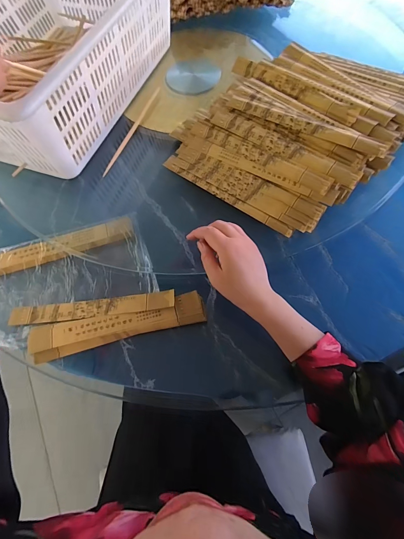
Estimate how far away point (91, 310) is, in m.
0.441
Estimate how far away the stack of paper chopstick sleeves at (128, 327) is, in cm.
43.2
